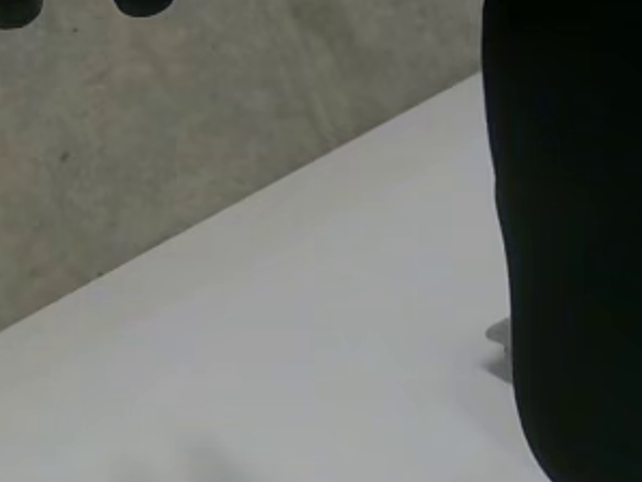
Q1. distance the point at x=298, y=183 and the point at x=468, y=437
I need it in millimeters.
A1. Around 436 mm.

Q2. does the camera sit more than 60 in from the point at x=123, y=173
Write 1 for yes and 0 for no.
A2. 0

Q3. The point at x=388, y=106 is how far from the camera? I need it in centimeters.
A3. About 76.4 cm from the camera.

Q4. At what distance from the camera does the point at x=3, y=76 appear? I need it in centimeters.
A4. About 64.0 cm from the camera.

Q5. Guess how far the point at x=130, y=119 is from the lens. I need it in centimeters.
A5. About 68.2 cm.

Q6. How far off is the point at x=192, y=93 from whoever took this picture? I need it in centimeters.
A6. 69.8 cm from the camera.

